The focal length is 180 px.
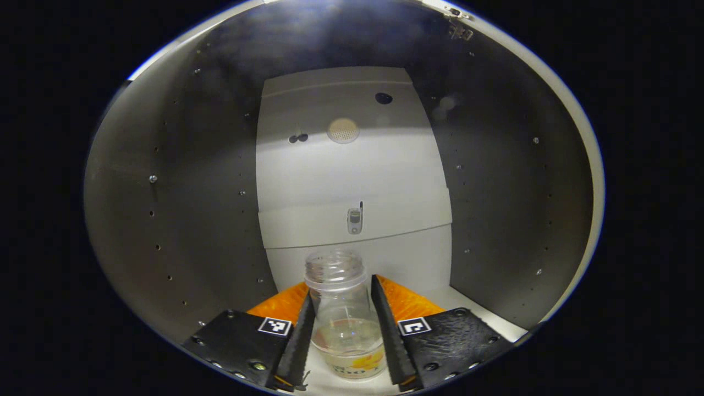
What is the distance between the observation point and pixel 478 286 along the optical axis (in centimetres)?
18.4

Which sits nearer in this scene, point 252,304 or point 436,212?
point 252,304

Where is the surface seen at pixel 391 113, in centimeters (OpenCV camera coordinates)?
(7.5, -18.1, 28.0)

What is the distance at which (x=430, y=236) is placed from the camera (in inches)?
10.26

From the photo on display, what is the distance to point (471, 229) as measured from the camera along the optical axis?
216 mm

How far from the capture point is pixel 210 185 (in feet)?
0.49

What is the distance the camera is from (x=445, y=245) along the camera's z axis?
10.27 inches

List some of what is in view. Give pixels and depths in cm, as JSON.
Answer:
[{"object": "white back panel", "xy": [352, 181], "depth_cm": 26.6}]

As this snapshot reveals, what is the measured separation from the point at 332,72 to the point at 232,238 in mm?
412

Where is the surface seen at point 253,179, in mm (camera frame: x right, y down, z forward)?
(-163, -38, 254)

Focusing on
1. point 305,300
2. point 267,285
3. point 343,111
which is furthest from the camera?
point 343,111

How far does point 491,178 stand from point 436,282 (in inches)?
8.71

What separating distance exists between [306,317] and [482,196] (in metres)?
0.25

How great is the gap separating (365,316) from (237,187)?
231 mm

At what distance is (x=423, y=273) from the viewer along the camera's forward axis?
0.26 metres

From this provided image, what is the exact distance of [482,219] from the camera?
0.19 metres

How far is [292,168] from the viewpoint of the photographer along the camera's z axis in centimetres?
26.8

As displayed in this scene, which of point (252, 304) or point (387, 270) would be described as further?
point (387, 270)
